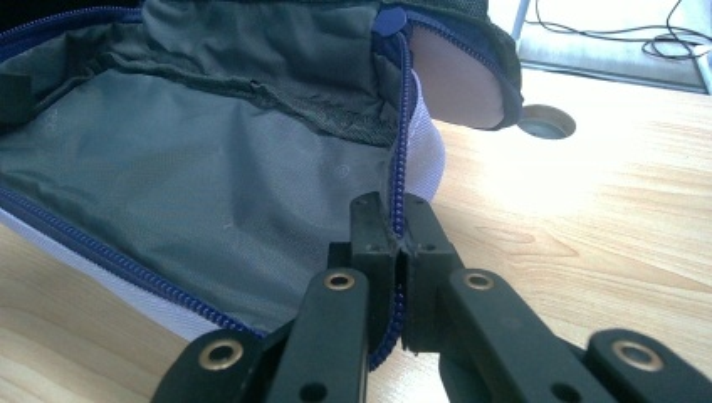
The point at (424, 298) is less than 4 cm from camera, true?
No

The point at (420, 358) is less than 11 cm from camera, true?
No

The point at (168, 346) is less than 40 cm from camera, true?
Yes

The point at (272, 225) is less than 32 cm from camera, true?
Yes

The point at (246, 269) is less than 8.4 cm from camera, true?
No

